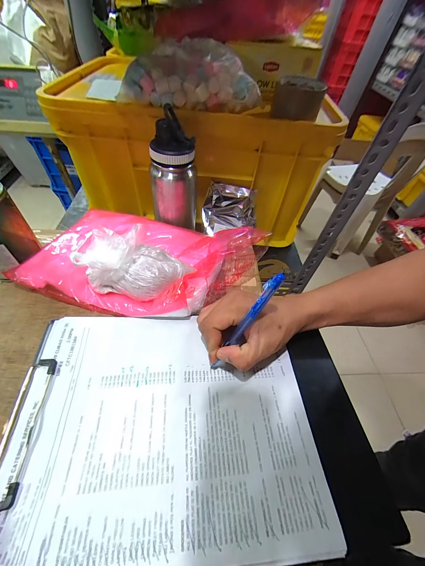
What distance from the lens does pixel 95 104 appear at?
36.1cm

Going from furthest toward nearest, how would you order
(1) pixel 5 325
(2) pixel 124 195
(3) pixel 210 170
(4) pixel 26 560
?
(2) pixel 124 195 > (3) pixel 210 170 > (1) pixel 5 325 > (4) pixel 26 560

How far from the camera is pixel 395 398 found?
1120mm

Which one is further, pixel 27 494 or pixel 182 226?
pixel 182 226

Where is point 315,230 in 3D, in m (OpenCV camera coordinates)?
(0.793, -0.409, 1.795)

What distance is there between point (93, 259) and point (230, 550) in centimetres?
29.4

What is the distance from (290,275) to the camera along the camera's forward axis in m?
0.541

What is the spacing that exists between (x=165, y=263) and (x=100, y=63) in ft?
1.973

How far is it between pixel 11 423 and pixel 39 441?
0.119ft

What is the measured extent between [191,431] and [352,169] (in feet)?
6.021

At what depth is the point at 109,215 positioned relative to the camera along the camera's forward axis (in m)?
0.409

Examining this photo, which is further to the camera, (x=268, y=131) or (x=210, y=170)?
(x=210, y=170)

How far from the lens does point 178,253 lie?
1.201 feet

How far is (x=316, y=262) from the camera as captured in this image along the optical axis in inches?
19.21

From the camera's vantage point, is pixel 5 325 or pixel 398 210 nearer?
pixel 5 325

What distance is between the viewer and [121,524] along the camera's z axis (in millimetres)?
178

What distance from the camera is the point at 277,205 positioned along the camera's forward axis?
51.2 cm

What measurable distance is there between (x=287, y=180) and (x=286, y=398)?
1.294 ft

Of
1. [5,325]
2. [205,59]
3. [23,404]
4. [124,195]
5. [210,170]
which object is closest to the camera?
[23,404]

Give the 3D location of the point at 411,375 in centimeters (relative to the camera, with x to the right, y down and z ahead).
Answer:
(101.8, 47.4, 119.0)

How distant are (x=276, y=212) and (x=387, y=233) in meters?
1.476

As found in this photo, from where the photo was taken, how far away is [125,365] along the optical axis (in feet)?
0.842

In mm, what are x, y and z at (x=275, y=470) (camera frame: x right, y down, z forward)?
(57, 171, 211)
